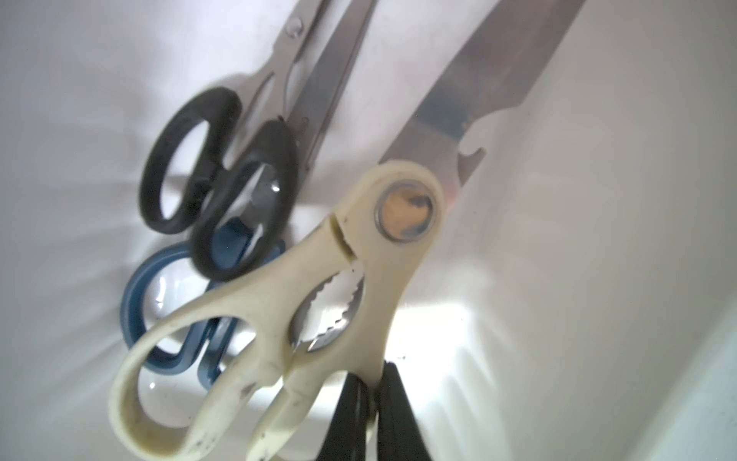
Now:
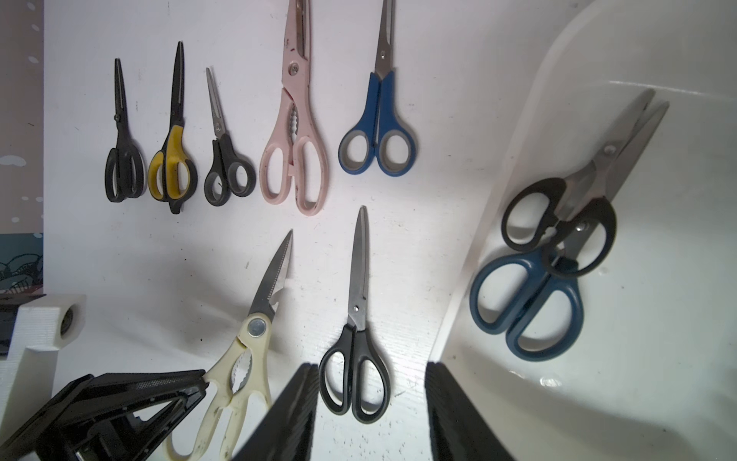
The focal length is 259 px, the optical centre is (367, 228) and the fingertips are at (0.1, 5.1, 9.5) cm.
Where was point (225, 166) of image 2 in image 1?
out of view
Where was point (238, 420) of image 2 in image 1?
out of view
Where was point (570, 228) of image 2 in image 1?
[239, 183]
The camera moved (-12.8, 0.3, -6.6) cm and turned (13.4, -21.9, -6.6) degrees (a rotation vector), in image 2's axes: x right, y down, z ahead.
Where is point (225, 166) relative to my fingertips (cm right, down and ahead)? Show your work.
Same point in image 1: out of view, so can't triangulate
Depth by eye: about 26.6 cm
Right of the camera: about -14.7 cm
Down from the camera: about -6.0 cm
From the fingertips = (right, down, depth) - fingertips = (-14.7, -6.0, 26.6) - (0.1, 5.1, 9.5) = (-14.8, -11.1, 17.1) cm
Would closing now pinch that exact spot? no
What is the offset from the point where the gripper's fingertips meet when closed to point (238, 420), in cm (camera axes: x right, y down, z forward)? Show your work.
Same point in image 1: out of view, so can't triangulate
Depth by eye: about 22.6 cm
Right of the camera: about -11.3 cm
Down from the camera: about 15.7 cm
From the fingertips = (right, down, depth) - fingertips = (-11.3, 15.7, 22.6) - (0.1, 5.1, 9.5) = (-11.4, 10.6, 13.1) cm
Would closing now pinch that exact spot? no
